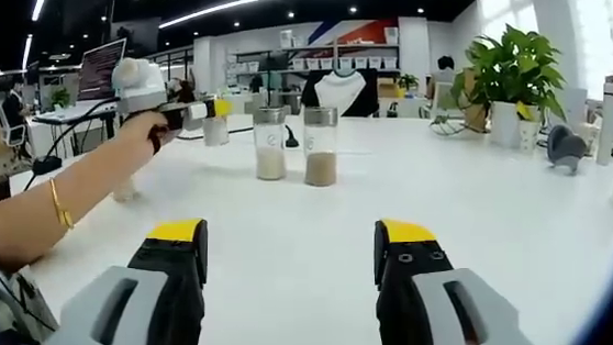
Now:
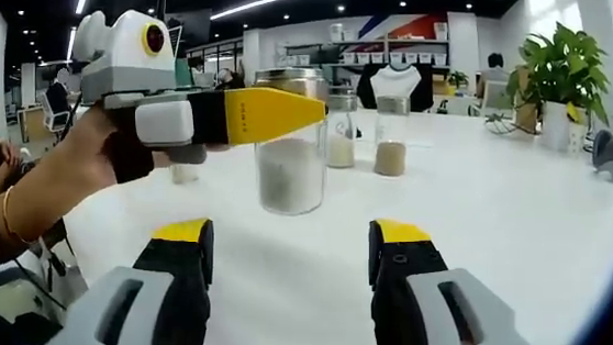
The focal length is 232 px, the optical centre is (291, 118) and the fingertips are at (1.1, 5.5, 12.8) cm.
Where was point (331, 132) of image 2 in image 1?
[261, 144]
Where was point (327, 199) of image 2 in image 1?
[258, 211]
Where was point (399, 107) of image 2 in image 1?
[325, 118]
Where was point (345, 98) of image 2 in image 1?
[272, 111]
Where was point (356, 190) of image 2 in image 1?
[287, 201]
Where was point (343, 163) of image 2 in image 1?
[273, 175]
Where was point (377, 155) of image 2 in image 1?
[307, 166]
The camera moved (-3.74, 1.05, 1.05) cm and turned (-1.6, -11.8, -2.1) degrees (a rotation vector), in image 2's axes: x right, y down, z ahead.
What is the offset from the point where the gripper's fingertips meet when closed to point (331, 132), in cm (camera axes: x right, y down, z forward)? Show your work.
Same point in image 1: (261, 144)
Lens distortion: small
Corrected for the turn = (261, 144) rotated by (1.6, 11.8, 2.1) degrees = (308, 137)
Disparity in x = 308 − 331 = -23 px
Pixels from centre = 308 − 291 = 17 px
Depth = (focal length × move right − pixels from centre × move ahead) / disparity = (232 × (-3.74) − 17 × 1.05) / (-23) = (-867.68 − 17.85) / (-23) = -885.53 / (-23) = 38.5 cm
Right of the camera = (x − centre x) × depth / focal length = (331 − 291) × 38.5 / 232 = 6.6 cm
Down from the camera = (y − centre y) × depth / focal length = (132 − 118) × 38.5 / 232 = 2.3 cm
From the fingertips = (right, down, depth) − fingertips = (6.6, 2.3, 38.5) − (1.1, 5.5, 12.8) = (5.5, -3.2, 25.7) cm
If I closed now, would that point be between the fingertips? no
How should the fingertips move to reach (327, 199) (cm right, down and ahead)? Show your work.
Same point in image 1: (258, 211)
Lens distortion: too large to triangulate
Depth by eye ≈ 28.0 cm
Right of the camera ≈ 4.7 cm
Down from the camera ≈ 10.3 cm
From the fingertips = (right, down, depth) − fingertips = (4.7, 10.3, 28.0) − (1.1, 5.5, 12.8) = (3.6, 4.8, 15.2) cm
If I closed now, would that point be between the fingertips? no
